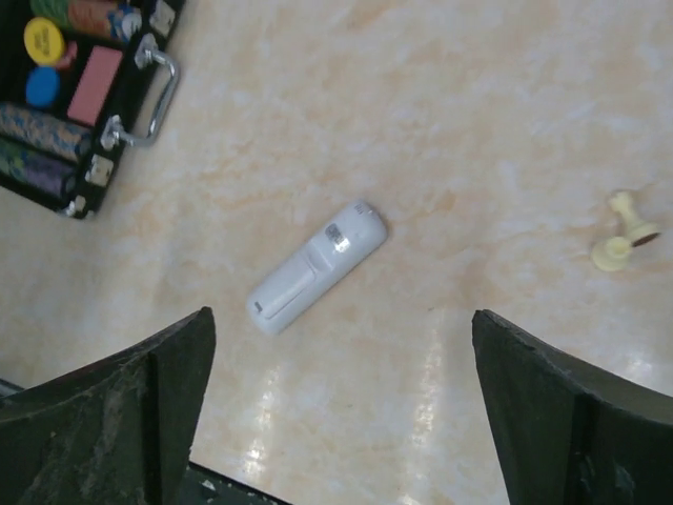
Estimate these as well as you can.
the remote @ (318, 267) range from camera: 15 inches
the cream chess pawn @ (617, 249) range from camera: 12 inches
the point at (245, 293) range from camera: 17 inches
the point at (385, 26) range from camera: 17 inches
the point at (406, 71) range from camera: 16 inches
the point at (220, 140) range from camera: 19 inches
